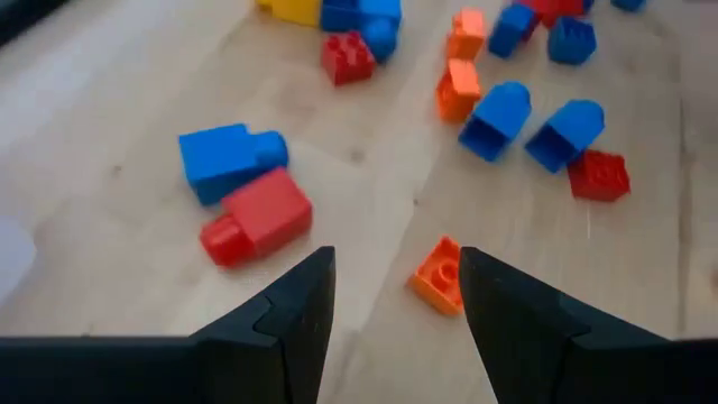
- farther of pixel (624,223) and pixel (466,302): Pixel (624,223).
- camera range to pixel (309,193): 0.234 m.
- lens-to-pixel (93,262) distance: 0.195 m.
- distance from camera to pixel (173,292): 0.195 m.
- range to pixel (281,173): 0.202 m.
